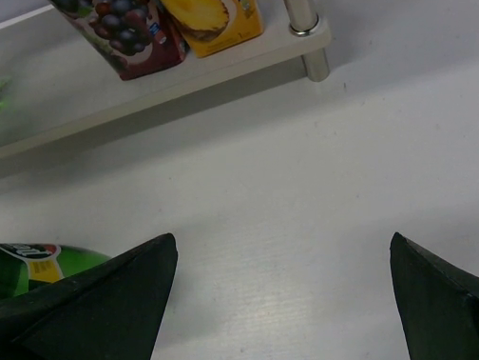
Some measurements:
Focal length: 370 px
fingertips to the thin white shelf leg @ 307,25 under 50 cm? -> yep
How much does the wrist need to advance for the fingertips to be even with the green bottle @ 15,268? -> I'd say 2.9 cm.
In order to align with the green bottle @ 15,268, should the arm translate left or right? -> I'm going with left.
